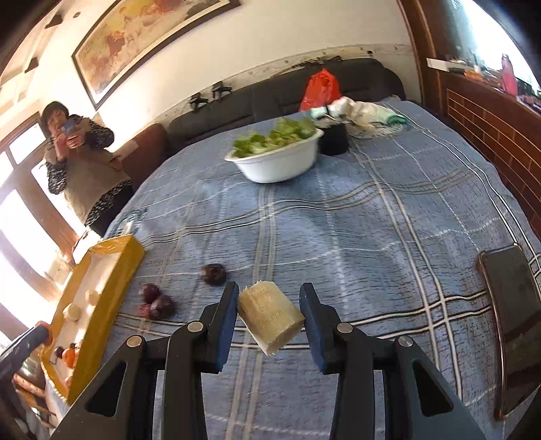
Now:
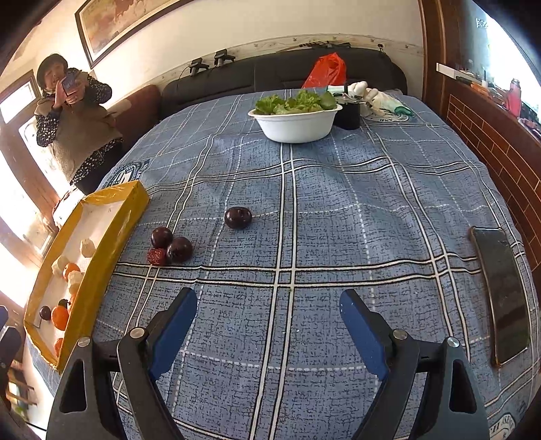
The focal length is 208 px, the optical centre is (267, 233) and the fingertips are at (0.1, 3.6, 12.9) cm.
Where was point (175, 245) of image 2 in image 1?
[158, 302]
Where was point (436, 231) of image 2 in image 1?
[432, 271]
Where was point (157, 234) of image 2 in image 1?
[146, 290]
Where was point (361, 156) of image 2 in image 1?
[347, 186]
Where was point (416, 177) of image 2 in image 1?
[411, 201]
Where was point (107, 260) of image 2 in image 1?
[108, 311]
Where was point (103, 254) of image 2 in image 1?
[104, 305]
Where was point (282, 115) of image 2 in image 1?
[256, 156]
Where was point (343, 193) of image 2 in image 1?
[321, 238]
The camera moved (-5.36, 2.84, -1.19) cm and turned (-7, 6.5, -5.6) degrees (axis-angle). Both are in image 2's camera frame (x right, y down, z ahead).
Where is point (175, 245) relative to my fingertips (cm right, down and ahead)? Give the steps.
Match in image 1: (158, 302)
Lens distortion: too large to triangulate
Estimated depth ~ 20.4 cm
Right of the camera ~ -9.7 cm
Down from the camera ~ 1.3 cm
Offset = (right, down, depth) - fingertips = (-9.7, 1.3, 20.4) - (0.1, 3.6, 12.9) = (-9.8, -2.3, 7.5) cm
If I closed now, would that point be between the fingertips? no
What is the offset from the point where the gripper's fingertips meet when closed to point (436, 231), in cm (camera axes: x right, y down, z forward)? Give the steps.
Match in image 1: (432, 271)
Lens distortion: too large to triangulate
Estimated depth ~ 16.4 cm
Right of the camera ~ 17.6 cm
Down from the camera ~ -0.2 cm
Offset = (right, down, depth) - fingertips = (17.6, -0.2, 16.4) - (0.1, 3.6, 12.9) = (17.5, -3.8, 3.5) cm
If I closed now, would that point be between the fingertips? no
